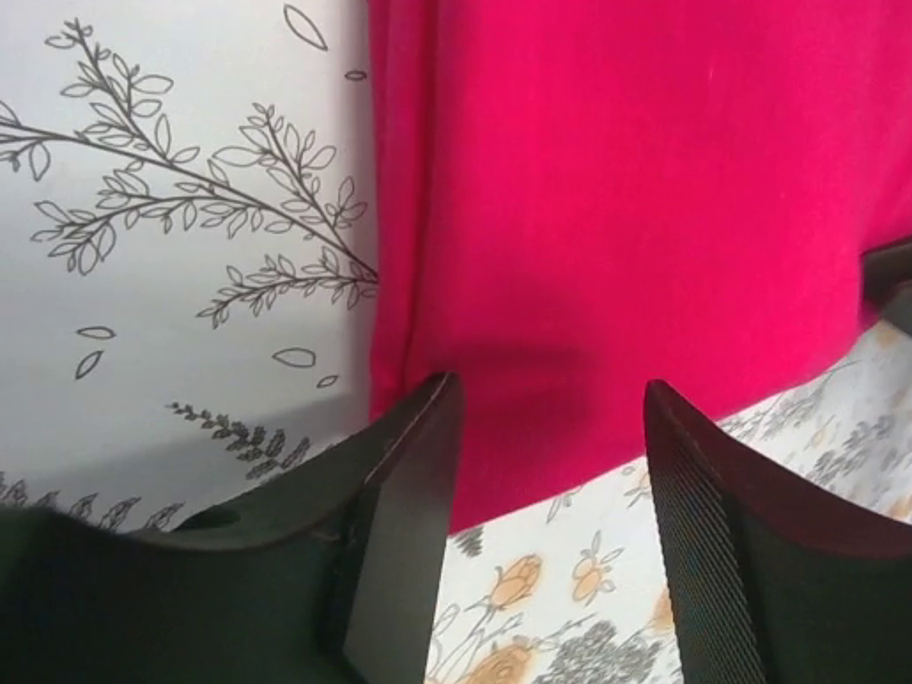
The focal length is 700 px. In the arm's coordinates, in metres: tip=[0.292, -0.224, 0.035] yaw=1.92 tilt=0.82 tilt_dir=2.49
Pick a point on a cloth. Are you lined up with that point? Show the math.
Cloth: pixel (643, 87)
Where the gripper would land if lowered straight down: (531, 382)
Offset right in the picture ~ 0.027 m
Offset up in the picture ~ 0.060 m
Picture right, in the arm's axes = (cos(yaw), sin(yaw)) = (cos(1.92), sin(1.92)) = (-0.342, 0.940)
Picture up, in the arm's axes = (-sin(yaw), cos(yaw)) = (-0.940, -0.342)
Move = offset right * picture right + offset up * picture up = 0.027 * (-0.342, 0.940) + 0.060 * (-0.940, -0.342) = (-0.066, 0.005) m
Goal = tip + move = (0.292, -0.224) + (-0.066, 0.005) = (0.226, -0.219) m
Length of the move = sqrt((-0.066)**2 + 0.005**2) = 0.066 m
Lined up (within 0.02 m)? 0.066 >= 0.02, so no
